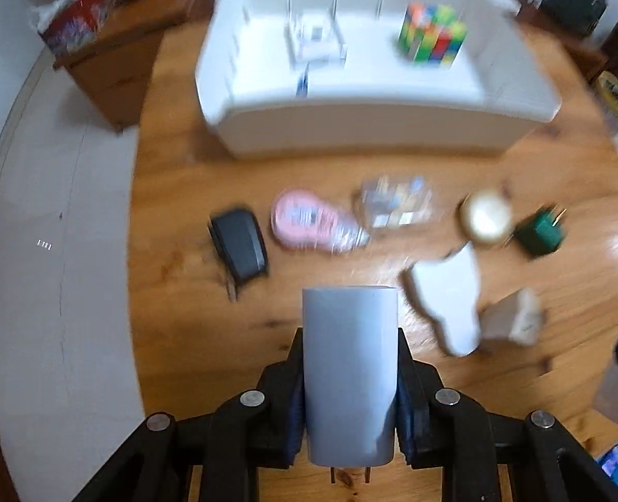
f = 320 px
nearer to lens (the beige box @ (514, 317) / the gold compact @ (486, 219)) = the beige box
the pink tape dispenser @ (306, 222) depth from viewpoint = 23.8 centimetres
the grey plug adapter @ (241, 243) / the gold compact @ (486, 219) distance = 20.1 centimetres
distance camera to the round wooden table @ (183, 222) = 25.9 centimetres
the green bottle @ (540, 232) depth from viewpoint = 21.6 centimetres
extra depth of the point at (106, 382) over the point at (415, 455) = 75.7 centimetres
